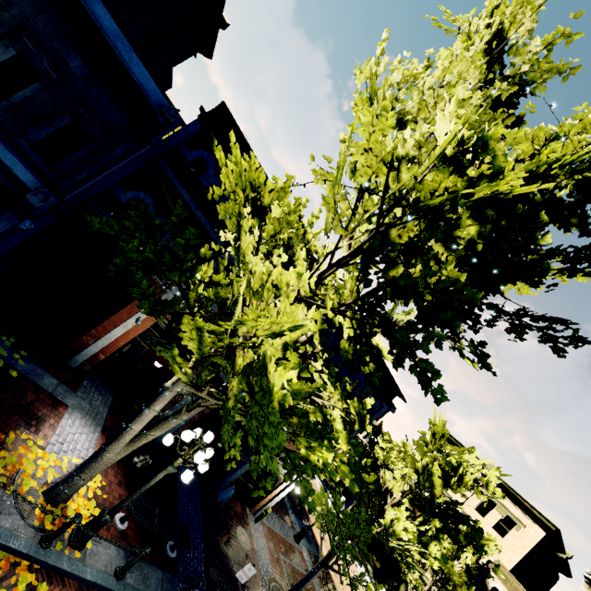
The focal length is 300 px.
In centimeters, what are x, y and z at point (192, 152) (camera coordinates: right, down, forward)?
(-343, -475, 984)

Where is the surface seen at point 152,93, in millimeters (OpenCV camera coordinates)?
(-3806, -5382, 7883)

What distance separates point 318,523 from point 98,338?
1232 cm

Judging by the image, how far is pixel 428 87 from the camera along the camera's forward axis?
701 centimetres

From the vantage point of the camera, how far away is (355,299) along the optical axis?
5086 millimetres

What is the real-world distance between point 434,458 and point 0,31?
18.1 meters

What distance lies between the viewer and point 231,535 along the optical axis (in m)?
12.1

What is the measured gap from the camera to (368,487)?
1196 centimetres

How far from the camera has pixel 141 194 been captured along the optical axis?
968 cm

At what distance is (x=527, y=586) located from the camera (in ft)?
88.2

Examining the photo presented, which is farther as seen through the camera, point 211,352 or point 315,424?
point 315,424

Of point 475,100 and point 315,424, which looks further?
point 315,424

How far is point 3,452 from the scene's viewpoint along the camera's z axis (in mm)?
6504

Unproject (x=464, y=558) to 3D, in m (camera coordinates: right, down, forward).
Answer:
(12.29, 19.16, 21.55)

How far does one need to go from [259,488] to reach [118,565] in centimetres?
842

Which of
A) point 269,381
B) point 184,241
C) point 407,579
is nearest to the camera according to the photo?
point 184,241

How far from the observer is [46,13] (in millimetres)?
7047

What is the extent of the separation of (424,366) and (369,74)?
7.40 m

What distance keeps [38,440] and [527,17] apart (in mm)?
14675

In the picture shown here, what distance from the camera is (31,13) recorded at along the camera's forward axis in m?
6.92

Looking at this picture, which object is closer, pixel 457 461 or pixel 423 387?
pixel 423 387

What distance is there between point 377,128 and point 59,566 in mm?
10490

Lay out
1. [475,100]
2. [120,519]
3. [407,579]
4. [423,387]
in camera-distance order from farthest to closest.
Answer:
[407,579] → [120,519] → [475,100] → [423,387]
